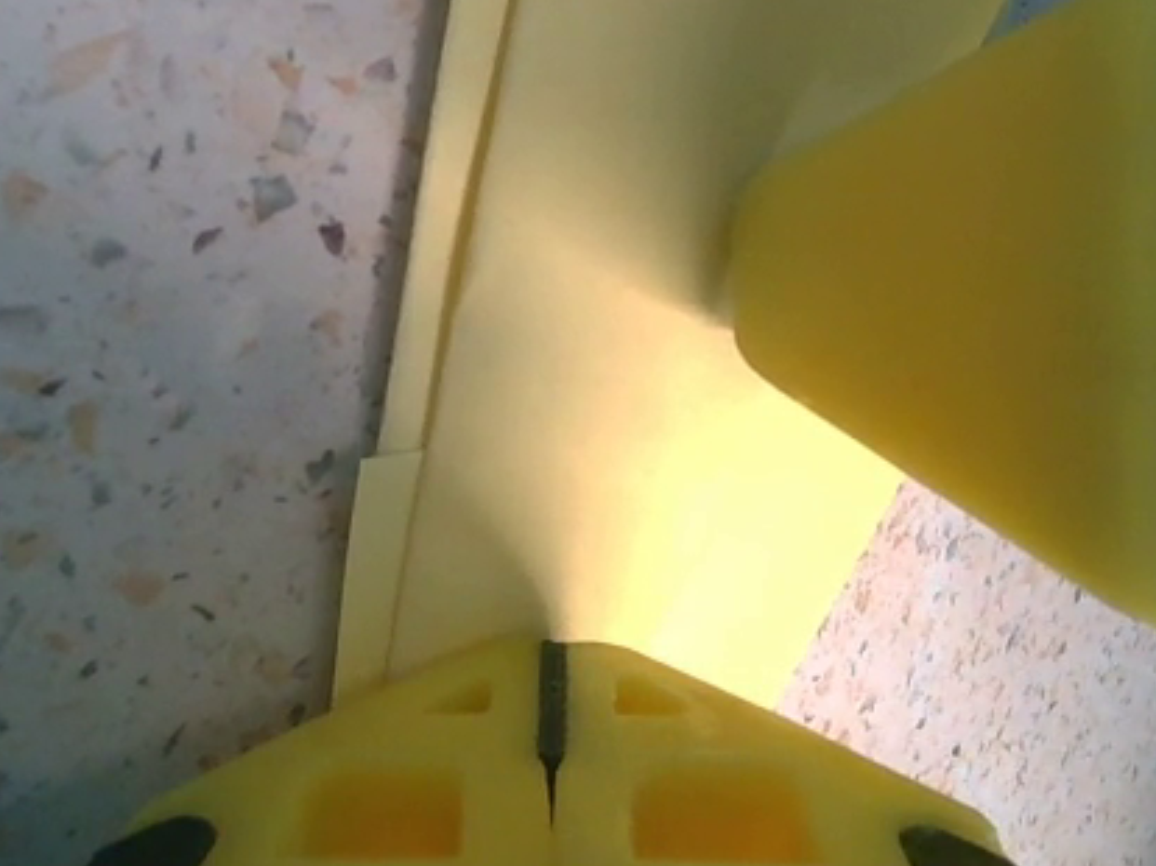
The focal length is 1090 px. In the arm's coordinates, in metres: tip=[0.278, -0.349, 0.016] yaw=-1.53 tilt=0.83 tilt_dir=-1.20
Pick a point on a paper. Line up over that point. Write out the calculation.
Paper: at (596, 277)
Going straight down, the gripper lands at: (514, 680)
Offset right in the image ~ 0.006 m
Offset up in the image ~ 0.036 m
Image right, in the arm's axes = (cos(yaw), sin(yaw)) = (cos(-1.53), sin(-1.53)) = (0.041, -0.999)
Image up, in the arm's axes = (-sin(yaw), cos(yaw)) = (0.999, 0.041)
Move = offset right * image right + offset up * image up = 0.006 * (0.041, -0.999) + 0.036 * (0.999, 0.041) = (0.036, -0.005) m
New position = tip + move = (0.278, -0.349) + (0.036, -0.005) = (0.314, -0.354) m
Length of the move = sqrt(0.036**2 + (-0.005)**2) = 0.036 m
Already lined up (within 0.02 m)? 0.036 >= 0.02, so no
